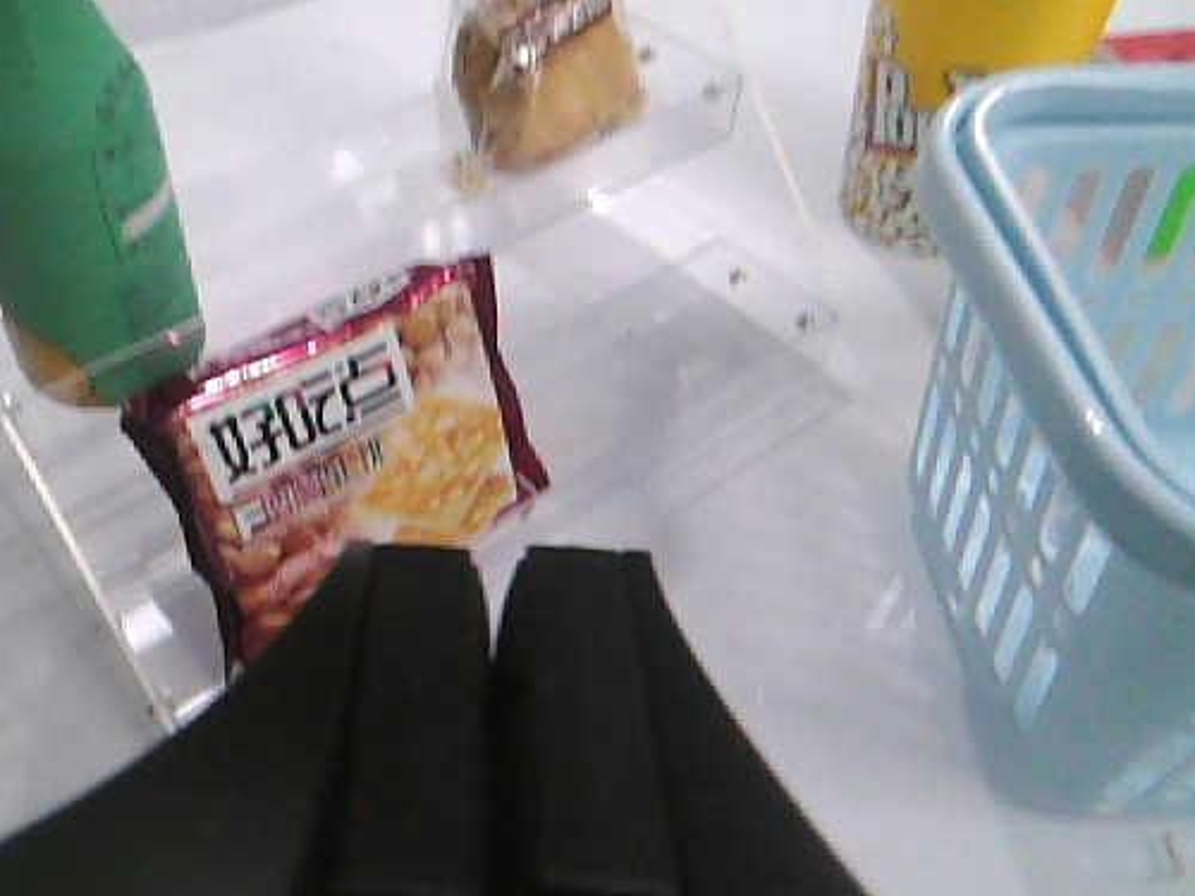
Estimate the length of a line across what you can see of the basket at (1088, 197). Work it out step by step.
True span ≈ 25.3 cm
Edge pixels: (1085, 68), (1085, 811)
Span in the image = 811 - 68 = 743 px
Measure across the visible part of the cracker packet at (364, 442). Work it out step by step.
True span ≈ 13.5 cm
Edge pixels: (184, 534), (506, 371)
Span in the image = sqrt((506 - 184)^2 + (534 - 371)^2) = 361 px
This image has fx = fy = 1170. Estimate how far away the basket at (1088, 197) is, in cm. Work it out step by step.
Distance from the camera = focal length * true span / span in the image = 1170 * 25.3 / 743 = 39.8 cm
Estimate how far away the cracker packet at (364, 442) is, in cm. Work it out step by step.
Distance from the camera = focal length * true span / span in the image = 1170 * 13.5 / 361 = 43.8 cm
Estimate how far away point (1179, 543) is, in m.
0.272
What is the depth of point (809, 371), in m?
0.571
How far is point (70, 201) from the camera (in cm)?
34.9
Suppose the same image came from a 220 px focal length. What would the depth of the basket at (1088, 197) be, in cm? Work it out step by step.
Distance from the camera = focal length * true span / span in the image = 220 * 25.3 / 743 = 7.5 cm
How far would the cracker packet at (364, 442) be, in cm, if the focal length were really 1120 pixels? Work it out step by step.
Distance from the camera = focal length * true span / span in the image = 1120 * 13.5 / 361 = 41.9 cm
